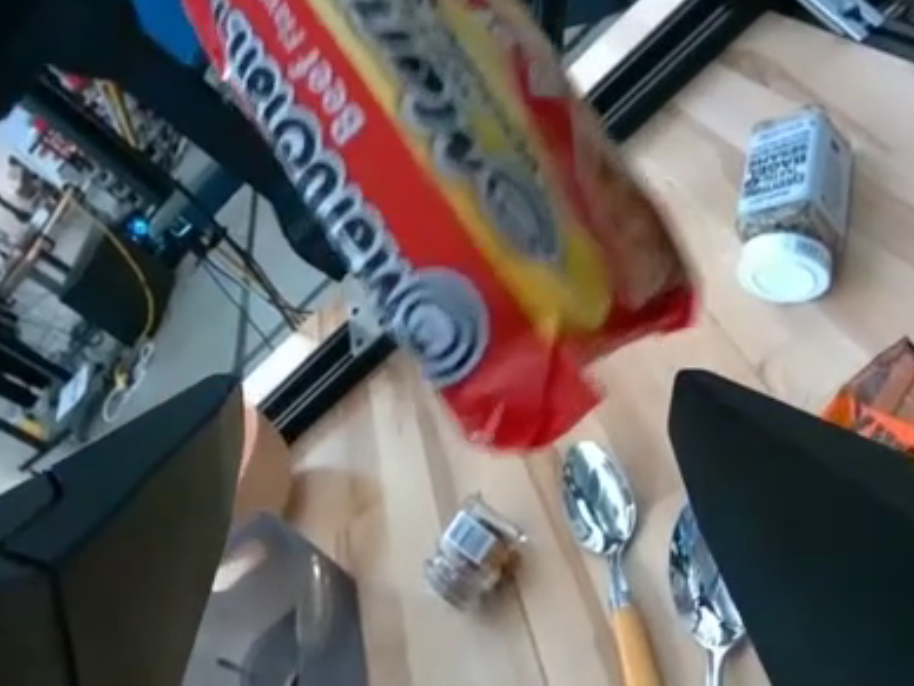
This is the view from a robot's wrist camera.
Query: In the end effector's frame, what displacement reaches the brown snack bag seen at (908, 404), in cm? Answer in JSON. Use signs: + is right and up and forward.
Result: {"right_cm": 19.9, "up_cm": -10.0, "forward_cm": 17.2}
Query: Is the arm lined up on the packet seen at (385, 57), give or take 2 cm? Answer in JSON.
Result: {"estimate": false}
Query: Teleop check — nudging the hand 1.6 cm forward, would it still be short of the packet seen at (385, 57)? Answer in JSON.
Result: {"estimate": true}
